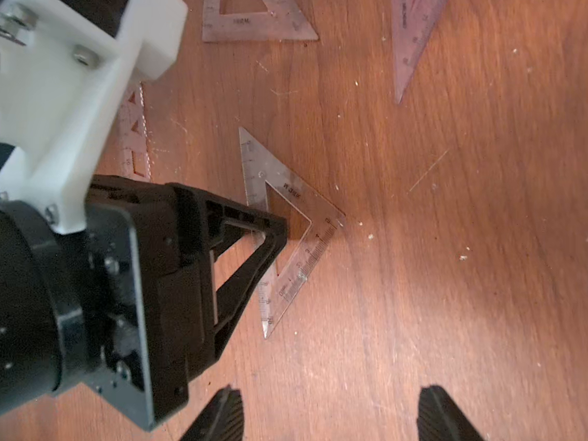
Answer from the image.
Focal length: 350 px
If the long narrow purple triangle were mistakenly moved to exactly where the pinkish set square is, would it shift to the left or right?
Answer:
left
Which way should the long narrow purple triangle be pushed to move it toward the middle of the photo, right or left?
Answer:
left
